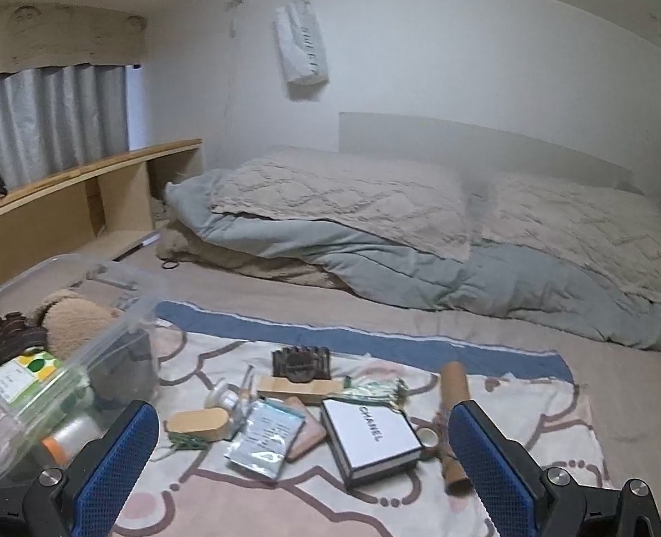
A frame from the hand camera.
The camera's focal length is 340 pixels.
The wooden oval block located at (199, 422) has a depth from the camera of 40 centimetres.
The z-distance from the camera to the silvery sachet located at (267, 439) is 37 centimetres.
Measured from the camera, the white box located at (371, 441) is 36 centimetres away.
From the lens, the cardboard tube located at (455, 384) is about 45 centimetres away.
